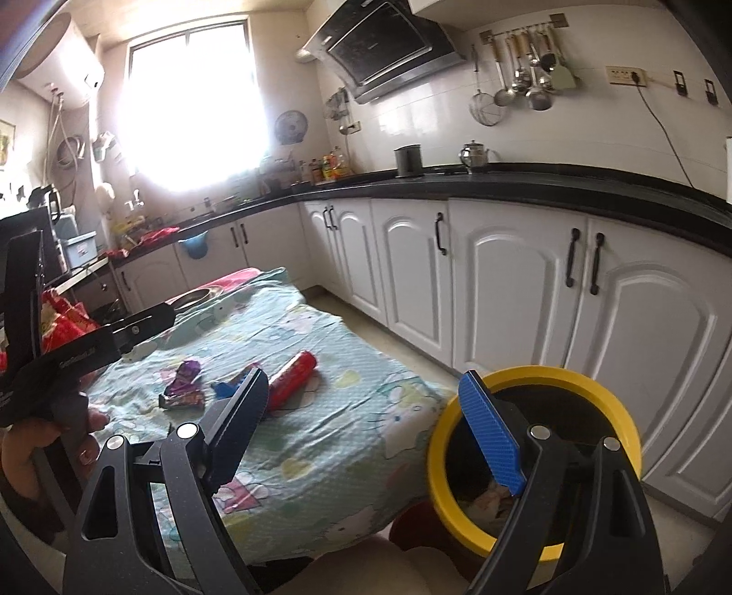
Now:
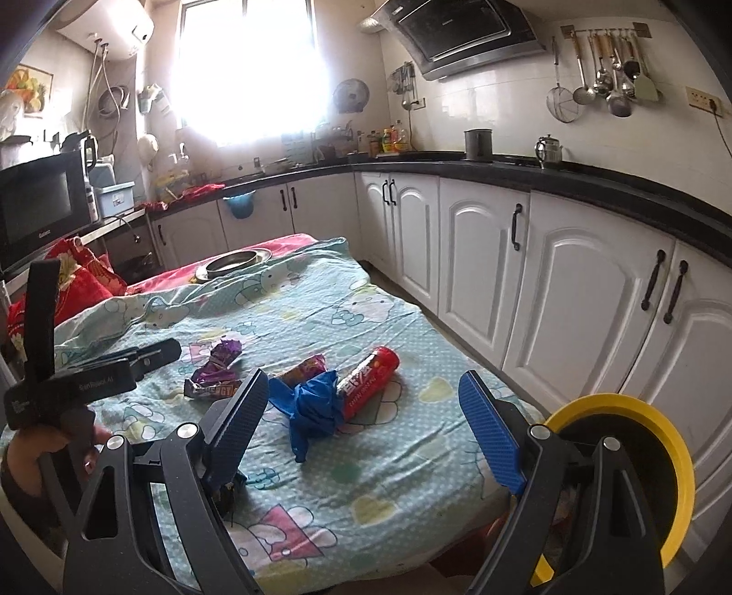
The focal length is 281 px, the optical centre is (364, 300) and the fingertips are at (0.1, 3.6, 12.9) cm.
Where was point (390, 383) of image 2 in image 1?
[312, 377]
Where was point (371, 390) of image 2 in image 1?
[294, 383]
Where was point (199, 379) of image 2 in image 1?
[170, 393]
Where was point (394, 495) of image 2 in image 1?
[310, 457]
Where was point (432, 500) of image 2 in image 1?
[340, 458]
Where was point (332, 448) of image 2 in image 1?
[266, 428]
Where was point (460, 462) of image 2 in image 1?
[362, 429]
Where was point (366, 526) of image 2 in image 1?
[290, 480]
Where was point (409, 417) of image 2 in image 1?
[324, 400]
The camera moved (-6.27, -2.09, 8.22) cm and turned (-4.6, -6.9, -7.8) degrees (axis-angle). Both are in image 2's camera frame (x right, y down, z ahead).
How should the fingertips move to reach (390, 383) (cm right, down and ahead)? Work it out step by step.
Match in image 1: (312, 377)
Lens distortion: too large to triangulate
Depth by eye ≈ 28.1 cm
Right of the camera ≈ 2.8 cm
Down from the camera ≈ 8.5 cm
From the fingertips = (right, down, depth) − fingertips = (2.8, 8.5, 28.1) − (0.1, 3.6, 12.9) = (2.7, 4.9, 15.2) cm
Between the fingers? no
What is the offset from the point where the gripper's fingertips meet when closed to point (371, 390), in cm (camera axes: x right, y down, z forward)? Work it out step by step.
Match in image 1: (294, 383)
Lens distortion: too large to triangulate
Depth by eye ≈ 25.8 cm
Right of the camera ≈ 0.7 cm
Down from the camera ≈ 8.5 cm
From the fingertips = (right, down, depth) − fingertips = (0.7, 8.5, 25.8) − (0.1, 3.6, 12.9) = (0.6, 4.9, 12.9) cm
Between the fingers? no
